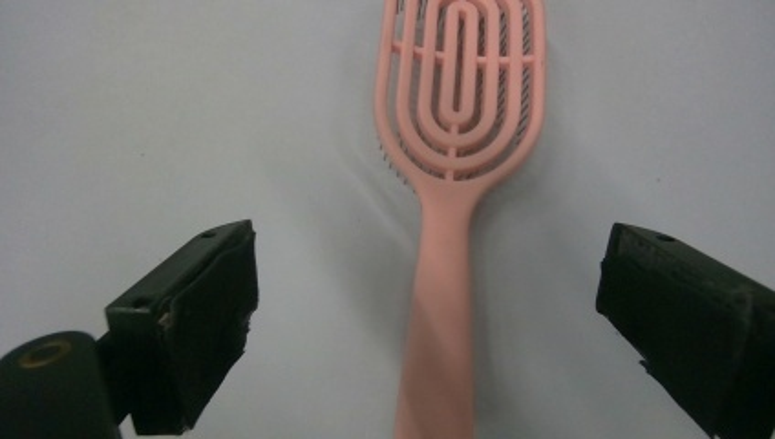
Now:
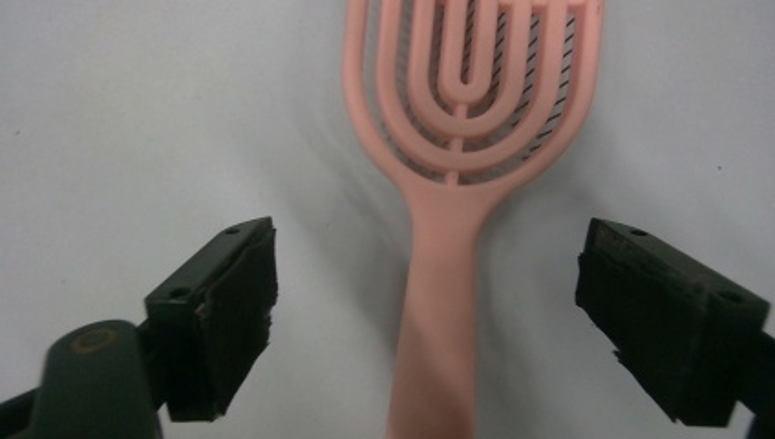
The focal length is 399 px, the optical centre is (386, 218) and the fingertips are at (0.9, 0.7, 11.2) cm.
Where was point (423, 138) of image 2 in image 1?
[428, 147]
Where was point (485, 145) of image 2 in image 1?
[472, 152]
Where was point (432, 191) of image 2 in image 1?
[435, 184]
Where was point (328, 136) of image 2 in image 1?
[359, 157]
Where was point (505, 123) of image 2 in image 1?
[485, 137]
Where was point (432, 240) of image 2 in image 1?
[437, 223]
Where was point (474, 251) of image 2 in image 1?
[469, 234]
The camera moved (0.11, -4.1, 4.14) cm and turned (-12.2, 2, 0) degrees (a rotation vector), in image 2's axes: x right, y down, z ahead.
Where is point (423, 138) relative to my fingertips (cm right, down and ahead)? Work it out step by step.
Same point in image 1: (428, 147)
Lens distortion: small
Without the rotation = (428, 147) rotated by (12.2, -2, 0) degrees = (416, 55)
Parallax in y = 55 − 138 = -83 px
Pixels from centre = 55 − 218 = -163 px
Depth = (focal length × move down − pixels from centre × move ahead) / parallax = (399 × (-4.1) − (-163) × 4.14) / (-83) = (-1635.9 − (-674.82)) / (-83) = -961.08 / (-83) = 11.6 cm
Right of the camera = (x − centre x) × depth / focal length = (423 − 386) × 11.6 / 399 = 1.1 cm
Down from the camera = (y − centre y) × depth / focal length = (138 − 218) × 11.6 / 399 = -2.3 cm
Offset = (right, down, depth) − fingertips = (1.1, -2.3, 11.6) − (0.9, 0.7, 11.2) = (0.2, -3.0, 0.4) cm
Would closing now pinch that exact spot? no
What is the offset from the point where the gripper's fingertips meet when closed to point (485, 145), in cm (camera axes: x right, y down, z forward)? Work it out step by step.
Same point in image 1: (472, 152)
Lens distortion: small
Without the rotation = (472, 152) rotated by (12.2, -2, 0) degrees = (462, 61)
Parallax in y = 61 − 145 = -84 px
Pixels from centre = 61 − 218 = -157 px
Depth = (focal length × move down − pixels from centre × move ahead) / parallax = (399 × (-4.1) − (-157) × 4.14) / (-84) = (-1635.9 − (-649.98)) / (-84) = -985.92 / (-84) = 11.7 cm
Right of the camera = (x − centre x) × depth / focal length = (485 − 386) × 11.7 / 399 = 2.9 cm
Down from the camera = (y − centre y) × depth / focal length = (145 − 218) × 11.7 / 399 = -2.1 cm
Offset = (right, down, depth) − fingertips = (2.9, -2.1, 11.7) − (0.9, 0.7, 11.2) = (2.0, -2.8, 0.5) cm
Would closing now pinch that exact spot? no
